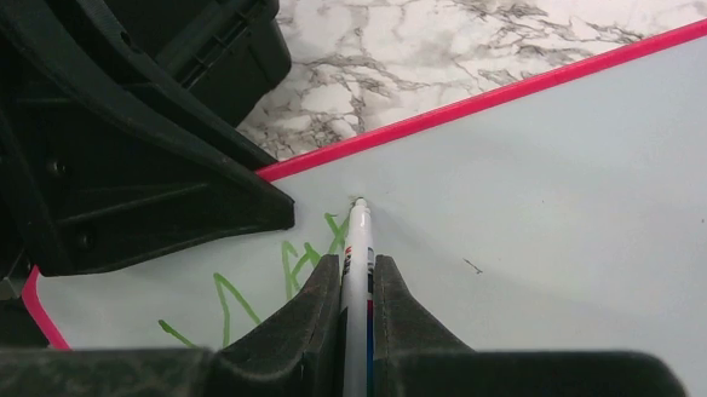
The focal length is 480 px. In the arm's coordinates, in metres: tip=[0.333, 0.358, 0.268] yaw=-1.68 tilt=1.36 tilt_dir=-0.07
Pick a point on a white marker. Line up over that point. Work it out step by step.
White marker: pixel (360, 257)
Spot straight below the gripper: (361, 268)
Gap right in the picture ≈ 0.000 m
Gap up in the picture ≈ 0.003 m
Picture right, in the arm's axes = (cos(yaw), sin(yaw)) = (cos(-1.68), sin(-1.68)) = (-0.109, -0.994)
Picture up, in the arm's axes = (-sin(yaw), cos(yaw)) = (0.994, -0.109)
Move = gap right · picture right + gap up · picture up = 0.000 · (-0.109, -0.994) + 0.003 · (0.994, -0.109) = (0.003, 0.000) m
Goal = tip + move = (0.333, 0.358) + (0.003, 0.000) = (0.336, 0.358) m
Length of the move = √(0.003² + 0.000²) = 0.003 m
Lined up before moving (within 0.02 m)? 0.003 < 0.02, so yes
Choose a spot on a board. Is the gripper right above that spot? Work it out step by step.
Board: pixel (580, 214)
Spot straight below the gripper: (361, 268)
Gap right in the picture ≈ 0.081 m
Gap up in the picture ≈ 0.037 m
Picture right, in the arm's axes = (cos(yaw), sin(yaw)) = (cos(-1.68), sin(-1.68)) = (-0.109, -0.994)
Picture up, in the arm's axes = (-sin(yaw), cos(yaw)) = (0.994, -0.109)
Move = gap right · picture right + gap up · picture up = 0.081 · (-0.109, -0.994) + 0.037 · (0.994, -0.109) = (0.028, -0.085) m
Goal = tip + move = (0.333, 0.358) + (0.028, -0.085) = (0.361, 0.273) m
Length of the move = √(0.028² + (-0.085)²) = 0.089 m
Lined up (within 0.02 m)? 0.089 ≥ 0.02, so no
